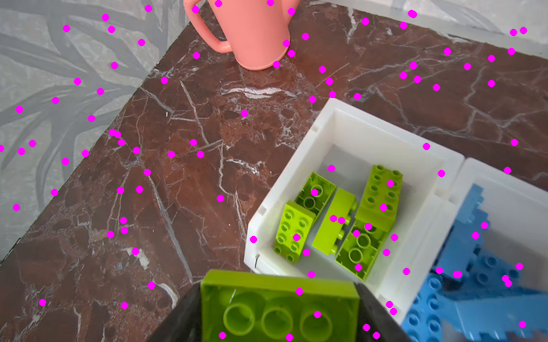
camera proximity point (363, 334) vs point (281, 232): point (363, 334)
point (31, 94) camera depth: 353 mm
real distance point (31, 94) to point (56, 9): 133 mm
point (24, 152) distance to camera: 379 mm
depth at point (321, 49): 328 mm
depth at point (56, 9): 334 mm
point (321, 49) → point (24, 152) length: 534 mm
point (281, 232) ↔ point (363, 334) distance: 160 mm
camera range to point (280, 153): 294 mm
